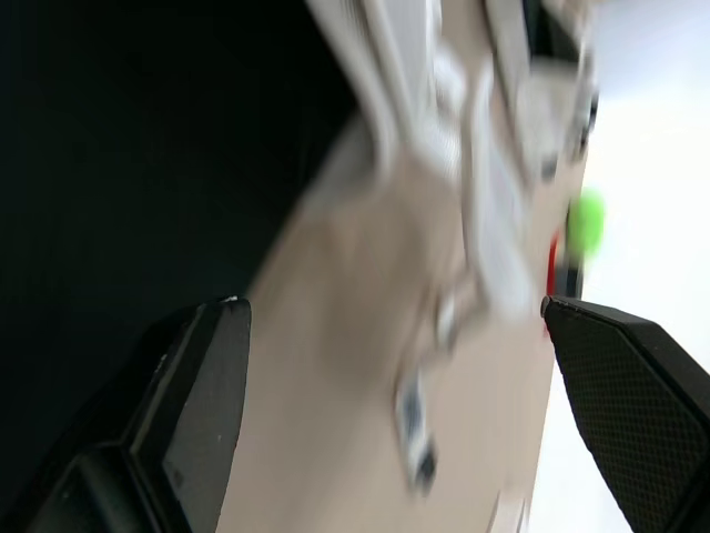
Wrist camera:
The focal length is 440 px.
(1) Where along the depth axis is pixel column 428, row 486, counting from the camera? [centimetres] Return JSON.
Solution: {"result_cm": 24.7}
(2) Which object has the greater depth, pixel column 247, row 304 or pixel column 608, row 365? Return JSON.
Solution: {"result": "pixel column 247, row 304"}
(3) If I'm looking through this camera, how far away is pixel column 436, row 282? [centimetres] Return JSON.
Solution: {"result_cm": 24.7}
